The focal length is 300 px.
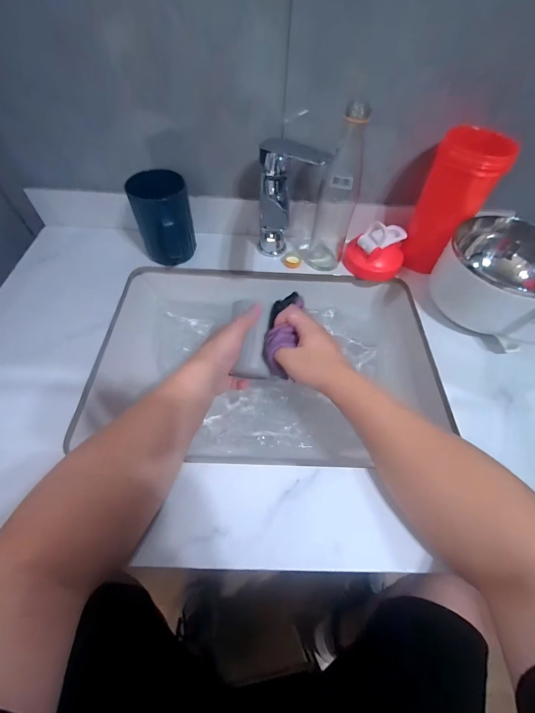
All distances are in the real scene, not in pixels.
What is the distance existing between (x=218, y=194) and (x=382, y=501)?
0.488 meters

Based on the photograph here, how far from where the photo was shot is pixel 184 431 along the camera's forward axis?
1.027 ft

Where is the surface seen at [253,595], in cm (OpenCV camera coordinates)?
(-4.3, 74.5, 93.9)

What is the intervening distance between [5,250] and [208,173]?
382 mm

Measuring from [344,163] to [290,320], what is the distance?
0.676 ft

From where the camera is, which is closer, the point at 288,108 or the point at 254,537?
the point at 254,537

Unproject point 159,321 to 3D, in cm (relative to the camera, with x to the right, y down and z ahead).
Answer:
(-18.5, -6.0, 51.6)

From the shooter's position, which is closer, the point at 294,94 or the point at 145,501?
the point at 145,501

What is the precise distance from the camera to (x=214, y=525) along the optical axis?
29.0cm

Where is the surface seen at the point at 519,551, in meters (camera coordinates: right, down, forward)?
(0.189, 0.146, 0.226)

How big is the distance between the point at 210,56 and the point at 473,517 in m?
0.550

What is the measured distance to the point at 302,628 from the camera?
2.775 feet

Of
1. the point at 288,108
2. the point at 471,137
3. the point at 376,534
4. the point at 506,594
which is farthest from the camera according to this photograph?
the point at 288,108

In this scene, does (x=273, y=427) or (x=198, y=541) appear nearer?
(x=198, y=541)

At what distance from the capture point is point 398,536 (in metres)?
0.291

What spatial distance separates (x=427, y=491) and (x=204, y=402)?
0.244 m

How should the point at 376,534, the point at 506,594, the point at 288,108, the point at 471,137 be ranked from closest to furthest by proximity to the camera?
the point at 506,594, the point at 376,534, the point at 471,137, the point at 288,108

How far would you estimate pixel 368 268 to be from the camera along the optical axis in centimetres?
49.0

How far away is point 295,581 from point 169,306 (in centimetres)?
92.4

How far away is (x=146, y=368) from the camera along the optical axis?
47.0 centimetres

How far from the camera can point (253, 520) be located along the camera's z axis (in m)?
0.293

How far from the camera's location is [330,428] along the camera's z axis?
0.443 meters

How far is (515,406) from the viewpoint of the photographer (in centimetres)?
37.6
